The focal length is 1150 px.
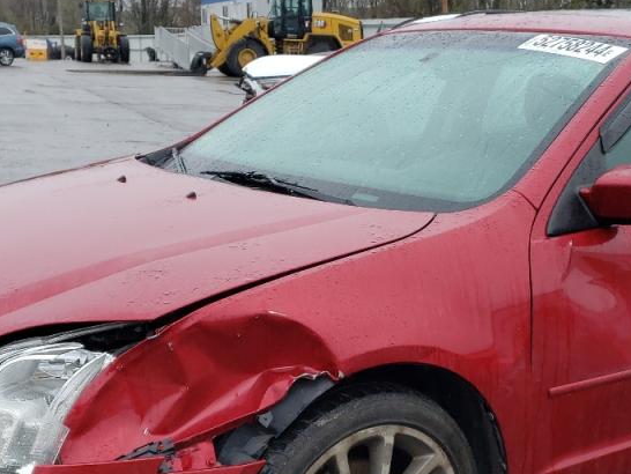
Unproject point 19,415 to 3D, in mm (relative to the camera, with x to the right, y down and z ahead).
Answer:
(-610, 370, 2410)

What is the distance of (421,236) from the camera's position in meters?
2.86

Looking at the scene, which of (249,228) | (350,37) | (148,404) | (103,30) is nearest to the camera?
(148,404)

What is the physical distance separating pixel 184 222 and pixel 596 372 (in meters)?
1.17

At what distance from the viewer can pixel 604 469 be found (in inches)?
126

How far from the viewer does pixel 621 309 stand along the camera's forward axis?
10.2 feet

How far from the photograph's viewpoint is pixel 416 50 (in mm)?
3967

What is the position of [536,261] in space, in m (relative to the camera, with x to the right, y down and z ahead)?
(0.57, 0.06, 2.96)

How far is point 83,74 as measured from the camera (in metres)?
41.2

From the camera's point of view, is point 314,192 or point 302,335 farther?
point 314,192

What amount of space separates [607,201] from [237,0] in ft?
159

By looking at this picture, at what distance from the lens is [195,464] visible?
244cm

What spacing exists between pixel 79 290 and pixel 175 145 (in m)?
1.67

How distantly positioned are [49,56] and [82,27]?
9.13 m

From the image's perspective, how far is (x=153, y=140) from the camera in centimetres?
1621

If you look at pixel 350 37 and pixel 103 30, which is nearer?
pixel 350 37

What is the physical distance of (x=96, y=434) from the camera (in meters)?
2.38

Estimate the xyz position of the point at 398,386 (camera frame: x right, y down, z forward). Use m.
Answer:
(0.20, 0.36, 2.77)

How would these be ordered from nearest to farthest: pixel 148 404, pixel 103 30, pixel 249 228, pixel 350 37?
pixel 148 404
pixel 249 228
pixel 350 37
pixel 103 30

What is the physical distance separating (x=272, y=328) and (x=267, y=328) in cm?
1

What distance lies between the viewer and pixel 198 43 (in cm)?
4409

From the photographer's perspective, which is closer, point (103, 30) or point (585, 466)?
point (585, 466)

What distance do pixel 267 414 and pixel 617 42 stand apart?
170 cm
